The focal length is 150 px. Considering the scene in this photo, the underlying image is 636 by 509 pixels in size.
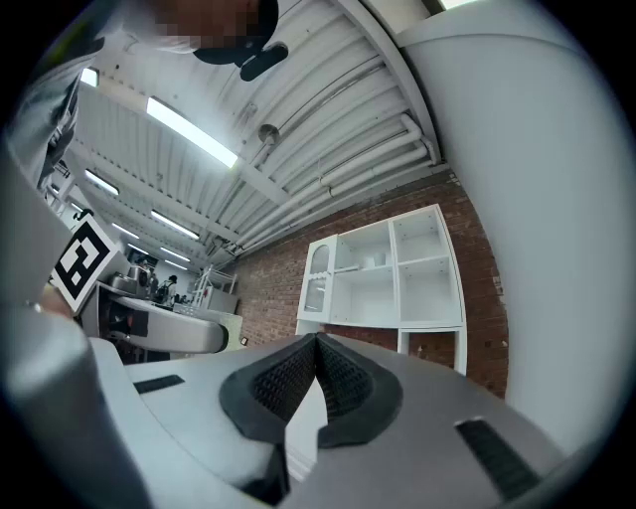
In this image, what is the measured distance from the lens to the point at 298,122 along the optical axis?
3.949 feet

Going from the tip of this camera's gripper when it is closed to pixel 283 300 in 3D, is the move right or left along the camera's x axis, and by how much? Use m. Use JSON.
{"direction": "left", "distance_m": 0.419}

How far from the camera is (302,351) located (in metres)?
0.09

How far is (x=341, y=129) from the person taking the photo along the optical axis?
3.939 feet

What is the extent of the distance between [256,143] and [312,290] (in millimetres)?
1714

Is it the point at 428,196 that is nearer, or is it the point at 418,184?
the point at 428,196

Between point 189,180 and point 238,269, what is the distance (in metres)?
2.18

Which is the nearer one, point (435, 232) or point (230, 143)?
point (435, 232)

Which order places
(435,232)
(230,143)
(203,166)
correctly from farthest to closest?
(203,166) > (230,143) > (435,232)

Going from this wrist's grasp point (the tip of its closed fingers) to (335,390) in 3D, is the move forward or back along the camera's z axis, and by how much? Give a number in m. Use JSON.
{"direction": "back", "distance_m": 0.027}

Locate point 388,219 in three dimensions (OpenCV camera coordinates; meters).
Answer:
(0.446, -0.239, 0.906)

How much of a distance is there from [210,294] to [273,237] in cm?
152.4

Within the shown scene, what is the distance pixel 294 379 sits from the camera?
0.08 meters

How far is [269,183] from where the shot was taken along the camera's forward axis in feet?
6.01

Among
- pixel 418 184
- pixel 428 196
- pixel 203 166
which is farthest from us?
pixel 203 166

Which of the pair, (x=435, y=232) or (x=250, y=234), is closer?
(x=435, y=232)

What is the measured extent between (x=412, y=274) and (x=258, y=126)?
1933 mm

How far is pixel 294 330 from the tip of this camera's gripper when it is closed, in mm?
1529

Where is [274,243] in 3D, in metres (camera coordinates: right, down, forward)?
(-0.786, -0.234, 2.615)

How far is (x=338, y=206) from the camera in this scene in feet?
5.72

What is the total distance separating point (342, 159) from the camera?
4.625 ft

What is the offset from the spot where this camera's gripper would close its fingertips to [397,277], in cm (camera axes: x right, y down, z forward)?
(40.9, 5.9, 61.3)

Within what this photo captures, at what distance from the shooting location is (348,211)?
1.68m

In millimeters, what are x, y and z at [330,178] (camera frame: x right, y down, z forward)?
(111, -751, 1354)

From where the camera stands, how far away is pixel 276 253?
240.4 centimetres

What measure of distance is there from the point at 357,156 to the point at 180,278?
5.82m

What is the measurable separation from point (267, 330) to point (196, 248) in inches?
156.68
